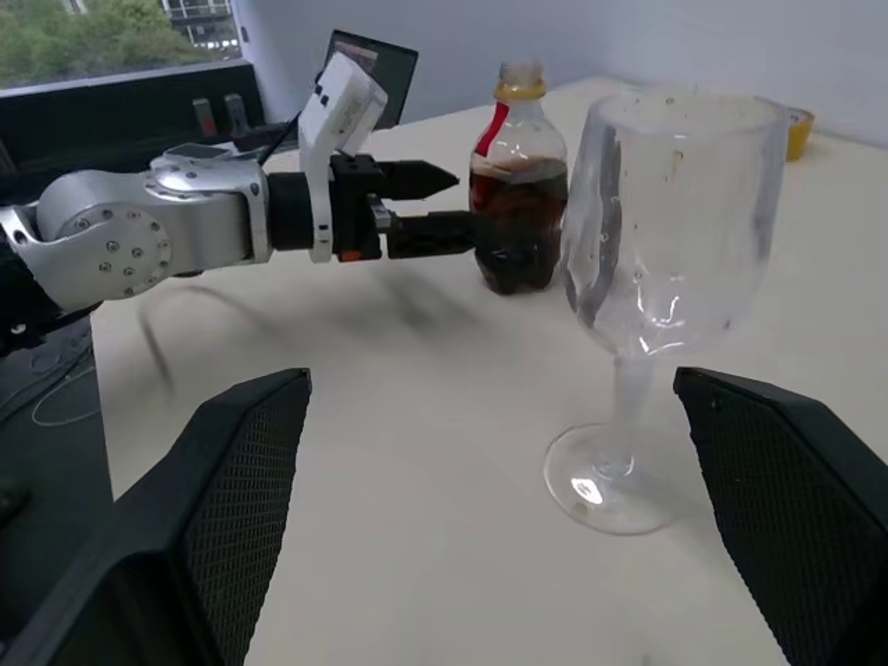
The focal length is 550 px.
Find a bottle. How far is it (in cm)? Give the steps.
Location: (519, 156)
Opposite edges: (518, 64), (518, 289)
Apparent size = 289 − 64 = 225 px
True size ≈ 14.8 cm
Depth = focal length × true size / apparent size = 550 × 14.8 / 225 = 36.2 cm
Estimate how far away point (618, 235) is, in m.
0.175
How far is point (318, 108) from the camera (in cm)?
31.2
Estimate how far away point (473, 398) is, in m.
0.324
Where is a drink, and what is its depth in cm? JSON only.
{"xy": [522, 194], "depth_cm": 35.2}
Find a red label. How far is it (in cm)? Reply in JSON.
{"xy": [482, 149], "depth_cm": 35.2}
